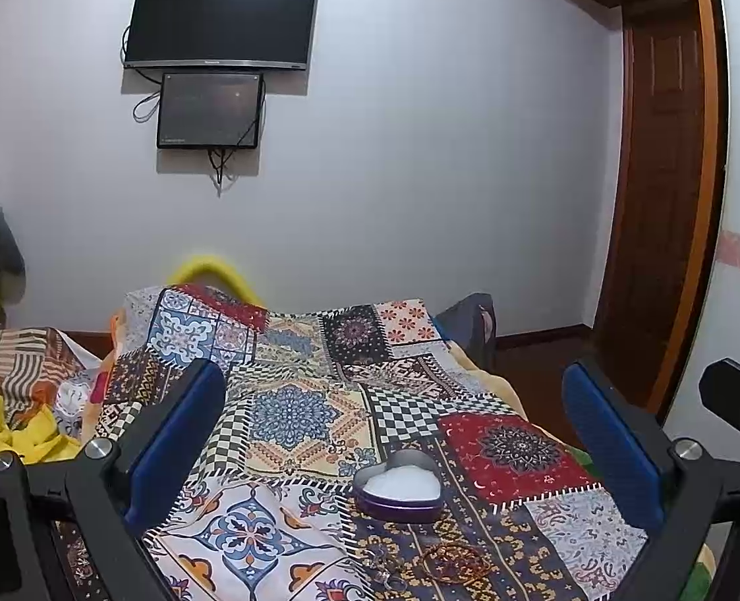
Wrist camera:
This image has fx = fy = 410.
1. Distance from camera to the wooden door at [657, 219]: does it exceed 1 meter?
Options: Yes | No
Yes
2. Who's farther from the camera here, the point at [254, 410] or the purple heart-shaped tin at [400, 487]?
Options: the point at [254, 410] | the purple heart-shaped tin at [400, 487]
the point at [254, 410]
3. How far do you reckon the patchwork cloth at [294, 416] is from the purple heart-shaped tin at [400, 487]?
Options: 0.32 meters | 0.19 meters | 0.91 meters | 0.54 meters
0.19 meters
4. please estimate depth for the patchwork cloth at [294, 416]
Options: 0.54 meters | 0.30 meters
0.54 meters
5. Need to know if the point at [129, 278] is further from the camera than the point at [563, 357].
Options: No | Yes
No
